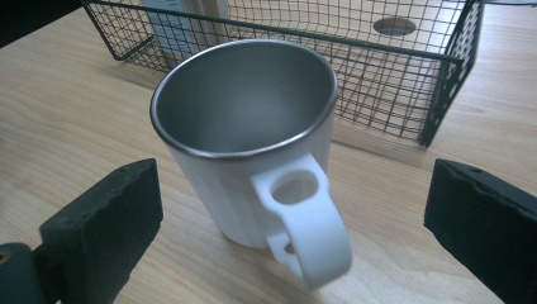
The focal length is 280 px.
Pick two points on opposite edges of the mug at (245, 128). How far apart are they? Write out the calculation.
True size ≈ 12.1 cm
Opposite edges: (238, 41), (256, 247)
Size in the image = √((256 - 238)² + (247 - 41)²) = 207 px
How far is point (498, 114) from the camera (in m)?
0.229
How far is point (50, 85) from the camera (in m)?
0.342
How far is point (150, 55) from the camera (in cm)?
35.9
